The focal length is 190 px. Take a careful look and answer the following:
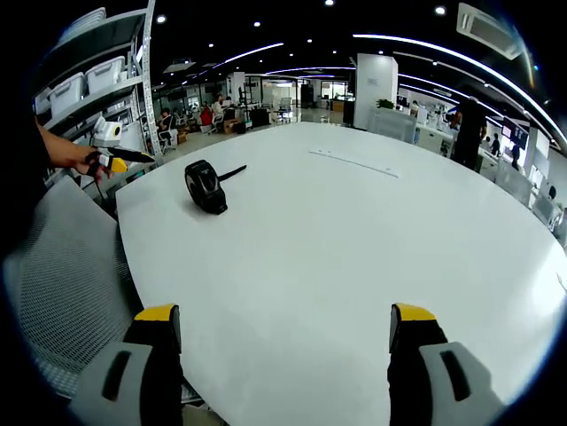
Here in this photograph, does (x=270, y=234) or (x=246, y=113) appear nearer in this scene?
(x=270, y=234)

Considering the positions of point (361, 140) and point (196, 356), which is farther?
point (361, 140)

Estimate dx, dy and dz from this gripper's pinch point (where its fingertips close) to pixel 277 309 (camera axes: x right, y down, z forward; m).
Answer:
(-0.013, 0.032, 0.055)

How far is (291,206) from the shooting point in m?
0.331

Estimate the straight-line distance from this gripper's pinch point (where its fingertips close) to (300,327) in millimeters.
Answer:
59

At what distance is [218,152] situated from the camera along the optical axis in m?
0.635

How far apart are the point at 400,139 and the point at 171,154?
156.79 inches

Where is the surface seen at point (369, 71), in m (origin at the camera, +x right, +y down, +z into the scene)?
(2.401, -4.261, 3.749)

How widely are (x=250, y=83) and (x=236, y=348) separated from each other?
6.787 metres

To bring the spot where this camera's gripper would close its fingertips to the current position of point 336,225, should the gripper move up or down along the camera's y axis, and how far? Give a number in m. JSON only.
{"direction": "up", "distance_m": 0.052}

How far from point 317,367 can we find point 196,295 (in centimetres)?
15.4

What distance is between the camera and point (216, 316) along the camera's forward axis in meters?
0.171

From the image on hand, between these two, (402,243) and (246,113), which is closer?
(402,243)

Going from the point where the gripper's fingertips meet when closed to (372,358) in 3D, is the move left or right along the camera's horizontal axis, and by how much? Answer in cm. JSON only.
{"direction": "right", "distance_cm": 7.7}

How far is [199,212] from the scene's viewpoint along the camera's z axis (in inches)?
12.86

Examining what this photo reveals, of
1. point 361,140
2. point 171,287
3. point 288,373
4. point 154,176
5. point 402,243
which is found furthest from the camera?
point 361,140

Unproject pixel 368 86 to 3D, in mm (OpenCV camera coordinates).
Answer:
(2375, -3826, 4024)

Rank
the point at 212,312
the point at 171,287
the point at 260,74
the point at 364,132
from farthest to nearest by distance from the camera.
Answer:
the point at 260,74
the point at 364,132
the point at 171,287
the point at 212,312

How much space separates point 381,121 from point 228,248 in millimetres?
1735

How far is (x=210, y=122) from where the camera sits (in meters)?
4.247

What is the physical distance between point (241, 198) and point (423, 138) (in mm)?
3054

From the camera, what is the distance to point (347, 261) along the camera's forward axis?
0.749 ft

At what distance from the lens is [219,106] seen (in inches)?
157.91

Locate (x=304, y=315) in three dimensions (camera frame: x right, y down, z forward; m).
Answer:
(0.018, 0.098, 0.174)

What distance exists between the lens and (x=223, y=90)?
16.770 ft

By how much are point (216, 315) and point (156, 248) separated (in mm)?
170

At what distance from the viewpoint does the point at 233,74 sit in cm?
466.1
